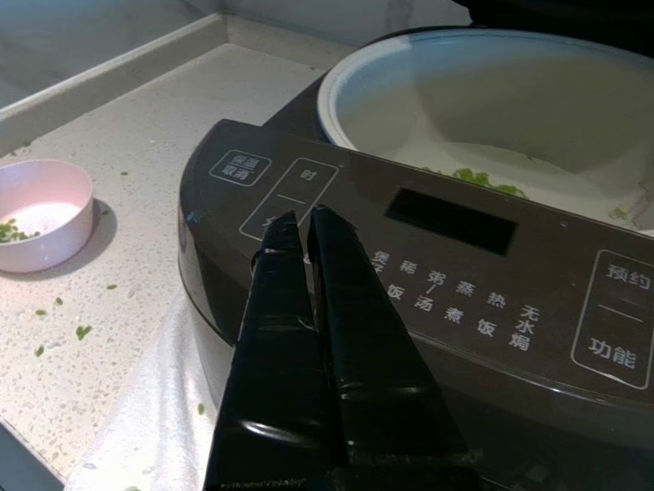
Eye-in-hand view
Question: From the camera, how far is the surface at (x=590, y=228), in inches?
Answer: 6.9

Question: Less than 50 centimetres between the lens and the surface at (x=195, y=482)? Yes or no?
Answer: yes

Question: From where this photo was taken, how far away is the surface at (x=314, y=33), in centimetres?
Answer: 72.5

